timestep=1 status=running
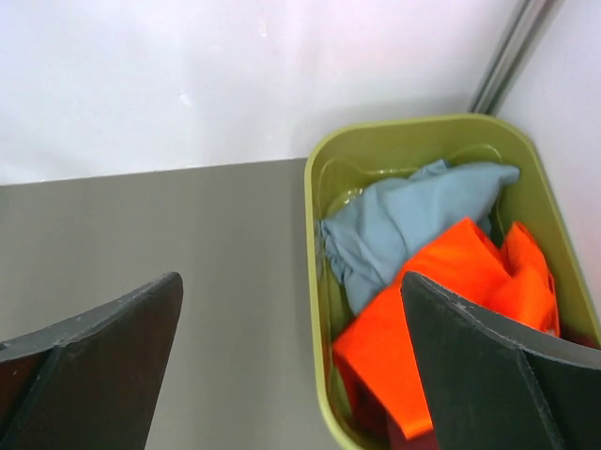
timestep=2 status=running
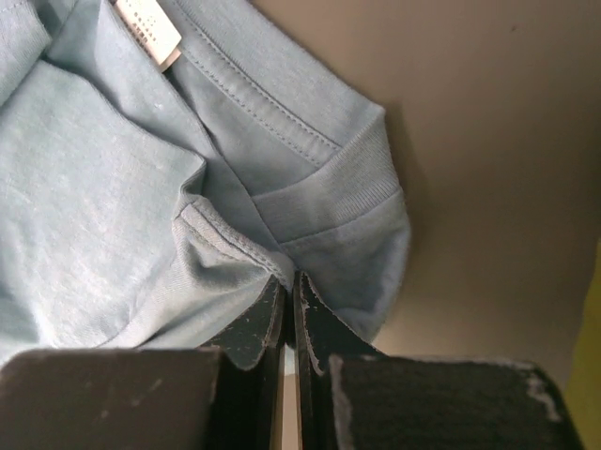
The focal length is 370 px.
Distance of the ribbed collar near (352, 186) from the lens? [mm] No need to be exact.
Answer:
130 mm
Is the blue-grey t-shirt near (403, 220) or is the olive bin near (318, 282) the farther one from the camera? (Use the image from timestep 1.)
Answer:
The blue-grey t-shirt
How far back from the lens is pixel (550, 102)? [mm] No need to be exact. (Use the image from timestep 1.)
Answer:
394 mm
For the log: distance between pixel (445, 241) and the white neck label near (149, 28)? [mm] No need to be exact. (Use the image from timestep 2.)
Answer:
130 mm
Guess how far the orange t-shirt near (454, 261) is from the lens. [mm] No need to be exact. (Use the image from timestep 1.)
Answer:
430 mm
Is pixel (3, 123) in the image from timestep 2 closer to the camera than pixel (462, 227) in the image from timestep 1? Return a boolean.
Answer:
True
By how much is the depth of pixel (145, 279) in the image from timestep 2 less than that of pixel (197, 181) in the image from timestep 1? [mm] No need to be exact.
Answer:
487 mm
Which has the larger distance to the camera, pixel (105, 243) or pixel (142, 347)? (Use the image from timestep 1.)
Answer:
Pixel (105, 243)
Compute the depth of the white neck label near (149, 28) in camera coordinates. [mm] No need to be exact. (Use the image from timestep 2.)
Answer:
130 mm
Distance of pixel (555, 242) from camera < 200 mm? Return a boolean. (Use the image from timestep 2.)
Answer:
True
